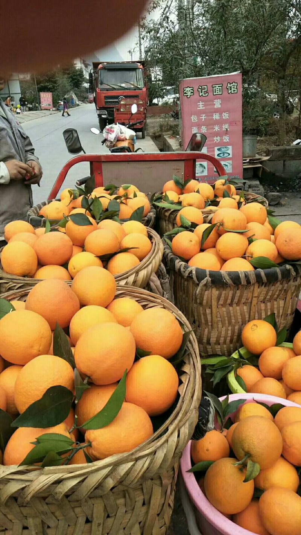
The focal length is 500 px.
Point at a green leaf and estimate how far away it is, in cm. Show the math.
Pixel: (47, 409)
Opposite edges: (13, 427), (72, 394)
Span in the image = √((72 − 13)² + (427 − 394)²) = 68 px
Actual span ≈ 7.8 cm
Distance = focal length × actual span ÷ span in the image = 500 × 7.8 ÷ 68 = 57.4 cm
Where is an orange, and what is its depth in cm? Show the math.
Pixel: (26, 441)
Opposite edges: (3, 455), (63, 422)
Span in the image = √((63 − 3)² + (455 − 422)²) = 68 px
Actual span ≈ 7.7 cm
Distance = focal length × actual span ÷ span in the image = 500 × 7.7 ÷ 68 = 56.6 cm
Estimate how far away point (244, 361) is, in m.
0.817
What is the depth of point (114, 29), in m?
0.477
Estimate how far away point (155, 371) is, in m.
0.616
